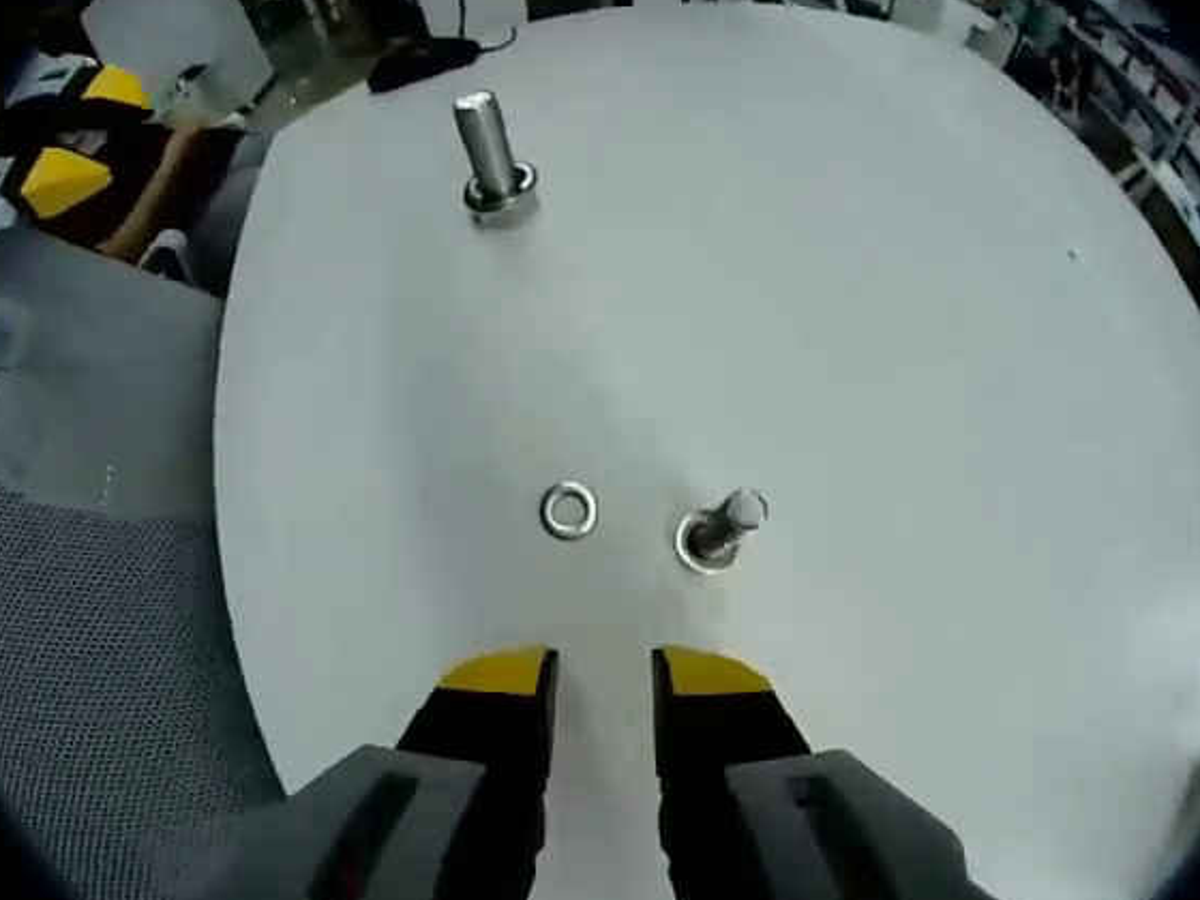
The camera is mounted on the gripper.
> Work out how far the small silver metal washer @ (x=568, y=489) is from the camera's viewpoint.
About 151 millimetres.
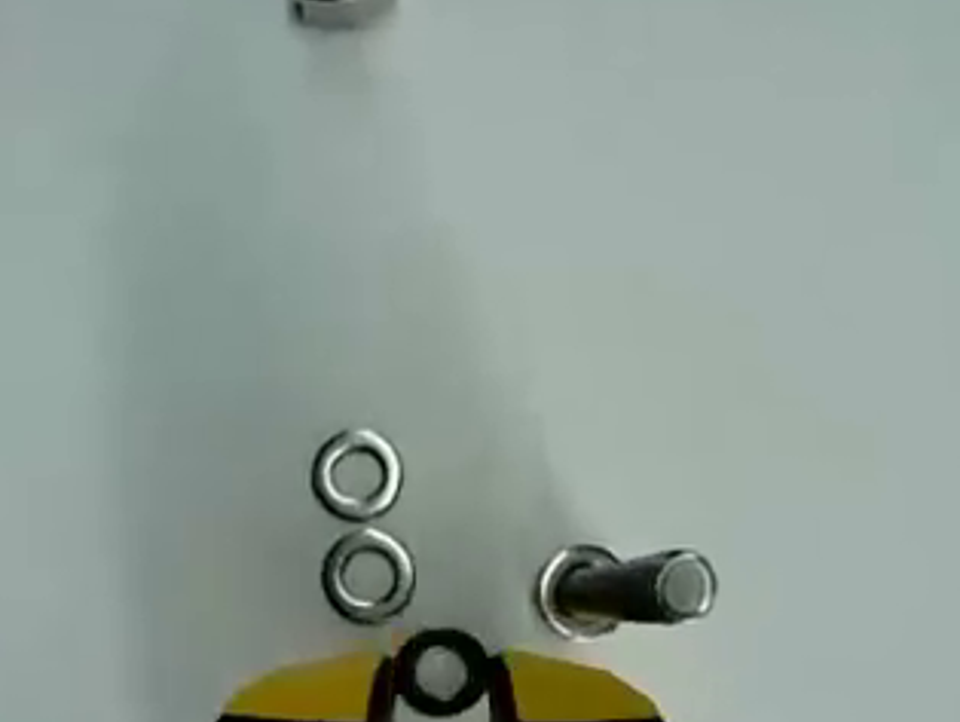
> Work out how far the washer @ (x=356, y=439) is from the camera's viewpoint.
About 137 millimetres.
